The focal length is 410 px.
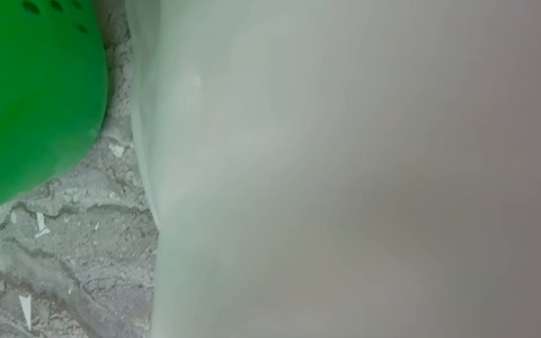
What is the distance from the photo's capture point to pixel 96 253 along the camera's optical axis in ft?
0.534

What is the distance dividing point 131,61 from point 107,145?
0.101 ft

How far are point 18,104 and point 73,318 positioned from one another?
11.4 cm

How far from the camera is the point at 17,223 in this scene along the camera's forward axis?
0.180m

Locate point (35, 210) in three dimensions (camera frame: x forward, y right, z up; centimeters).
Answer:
(17.4, -11.1, -1.7)

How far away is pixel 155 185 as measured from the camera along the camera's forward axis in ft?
0.457

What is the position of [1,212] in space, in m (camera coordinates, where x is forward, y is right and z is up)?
(0.183, -0.135, -0.019)

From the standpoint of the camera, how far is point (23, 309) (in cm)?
18.6

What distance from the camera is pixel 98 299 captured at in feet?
0.543

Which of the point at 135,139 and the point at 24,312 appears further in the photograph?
the point at 24,312

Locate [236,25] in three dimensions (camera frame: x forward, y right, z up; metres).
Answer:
(0.116, -0.010, 0.035)

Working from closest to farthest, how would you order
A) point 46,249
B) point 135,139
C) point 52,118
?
point 52,118 → point 135,139 → point 46,249

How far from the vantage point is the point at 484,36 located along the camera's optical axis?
105 millimetres

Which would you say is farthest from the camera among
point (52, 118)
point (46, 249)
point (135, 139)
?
point (46, 249)

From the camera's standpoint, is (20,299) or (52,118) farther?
(20,299)

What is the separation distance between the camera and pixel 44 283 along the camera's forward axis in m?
0.178

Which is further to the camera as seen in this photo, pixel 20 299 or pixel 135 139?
pixel 20 299

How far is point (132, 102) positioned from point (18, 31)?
5.0cm

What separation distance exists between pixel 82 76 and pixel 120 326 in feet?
0.325

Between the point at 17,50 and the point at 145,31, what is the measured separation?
1.82 inches

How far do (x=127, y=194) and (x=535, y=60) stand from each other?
12.5cm

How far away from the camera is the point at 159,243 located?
5.60 inches

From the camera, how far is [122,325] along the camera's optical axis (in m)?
0.162
